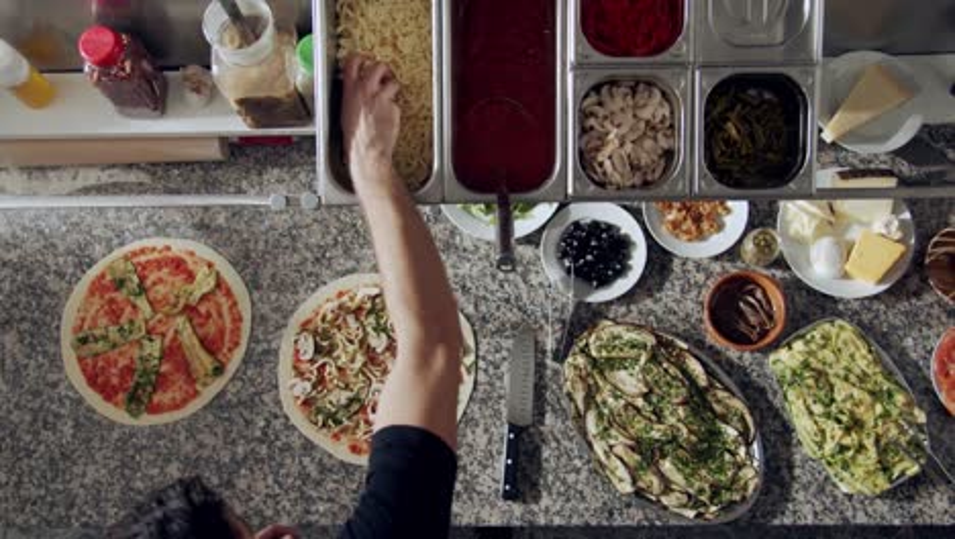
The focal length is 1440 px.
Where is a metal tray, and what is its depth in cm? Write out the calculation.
Pixel: (751, 448)
Edges: (588, 329), (754, 505)
Size in pixels = √((754 − 588)² + (505 − 329)²) = 242 px
Real size ≈ 40.0 cm
Distance from the camera = focal length × real size / size in pixels = 1440 × 40.0 / 242 = 238.0 cm
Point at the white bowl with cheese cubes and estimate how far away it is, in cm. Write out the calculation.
Pixel: (847, 243)
Edges: (780, 237), (913, 250)
Size in pixels = √((913 − 780)² + (250 − 237)²) = 134 px
Real size ≈ 22.4 cm
Distance from the camera = focal length × real size / size in pixels = 1440 × 22.4 / 134 = 240.7 cm
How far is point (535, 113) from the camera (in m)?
2.16
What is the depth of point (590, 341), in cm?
242.8
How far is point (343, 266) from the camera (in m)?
2.50
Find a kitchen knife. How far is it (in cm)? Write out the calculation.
Pixel: (519, 407)
Edges: (509, 499), (527, 327)
Size in pixels = √((527 − 509)² + (499 − 327)²) = 173 px
Real size ≈ 29.1 cm
Distance from the camera = focal length × real size / size in pixels = 1440 × 29.1 / 173 = 242.2 cm
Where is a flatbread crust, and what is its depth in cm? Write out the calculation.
Pixel: (290, 350)
Edges: (278, 372), (476, 354)
Size in pixels = √((476 − 278)² + (372 − 354)²) = 199 px
Real size ≈ 33.7 cm
Distance from the camera = focal length × real size / size in pixels = 1440 × 33.7 / 199 = 243.9 cm
